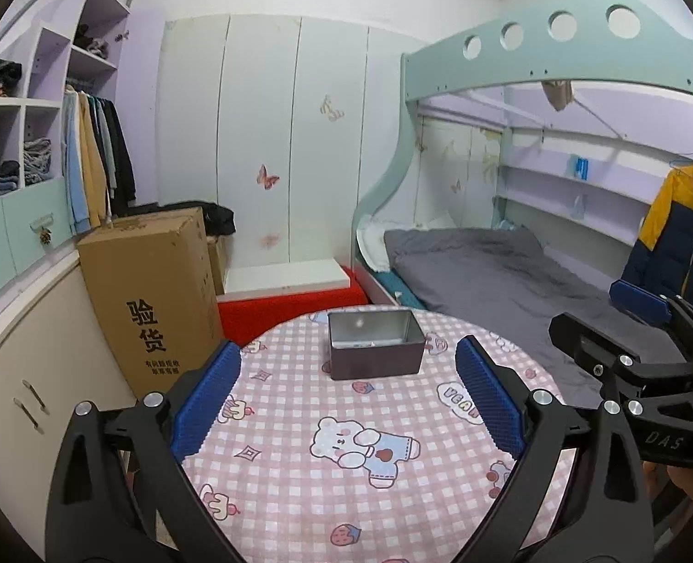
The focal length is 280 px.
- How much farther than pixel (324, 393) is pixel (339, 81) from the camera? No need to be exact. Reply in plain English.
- That's about 87 cm.
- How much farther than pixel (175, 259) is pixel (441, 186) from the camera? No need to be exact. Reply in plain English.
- That's about 95 cm.
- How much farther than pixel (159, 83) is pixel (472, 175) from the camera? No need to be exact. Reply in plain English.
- That's about 78 cm.
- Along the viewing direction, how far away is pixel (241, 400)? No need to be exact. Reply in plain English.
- It's roughly 36 cm from the lens.
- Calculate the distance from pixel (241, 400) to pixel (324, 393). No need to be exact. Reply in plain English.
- It's about 12 cm.
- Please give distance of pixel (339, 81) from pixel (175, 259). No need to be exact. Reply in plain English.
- Approximately 123 cm.
